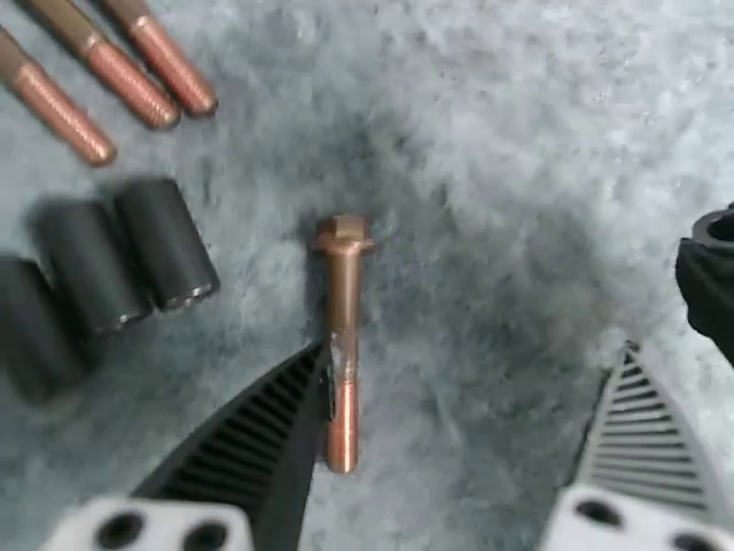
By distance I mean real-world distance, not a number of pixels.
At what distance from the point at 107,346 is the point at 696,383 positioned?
0.646ft

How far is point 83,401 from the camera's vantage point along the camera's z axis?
14.4 centimetres

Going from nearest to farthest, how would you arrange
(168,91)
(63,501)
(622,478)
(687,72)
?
(622,478) → (63,501) → (168,91) → (687,72)

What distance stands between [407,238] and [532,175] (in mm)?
53

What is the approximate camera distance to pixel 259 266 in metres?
0.159

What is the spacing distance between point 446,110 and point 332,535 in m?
0.142

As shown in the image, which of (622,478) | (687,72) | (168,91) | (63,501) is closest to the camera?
(622,478)

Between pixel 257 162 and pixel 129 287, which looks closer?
pixel 129 287

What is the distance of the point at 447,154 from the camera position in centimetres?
17.8

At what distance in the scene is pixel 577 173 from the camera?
7.39 inches

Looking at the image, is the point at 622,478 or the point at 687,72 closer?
the point at 622,478

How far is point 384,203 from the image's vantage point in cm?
17.1

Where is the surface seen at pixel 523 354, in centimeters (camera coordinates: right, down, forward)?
(5.2, 2.6, 17.3)

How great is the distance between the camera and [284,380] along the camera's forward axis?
11.4 centimetres

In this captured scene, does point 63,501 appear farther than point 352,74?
No

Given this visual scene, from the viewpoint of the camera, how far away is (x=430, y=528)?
0.159m

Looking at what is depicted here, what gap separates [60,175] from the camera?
151mm

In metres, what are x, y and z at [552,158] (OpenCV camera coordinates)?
(0.067, -0.042, 0.186)

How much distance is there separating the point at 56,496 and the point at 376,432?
90 millimetres

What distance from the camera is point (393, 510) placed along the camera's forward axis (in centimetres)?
15.7

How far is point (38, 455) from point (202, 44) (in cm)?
13.0

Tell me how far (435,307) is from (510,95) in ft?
0.270

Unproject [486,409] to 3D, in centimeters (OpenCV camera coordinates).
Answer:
(3.9, 4.3, 16.7)
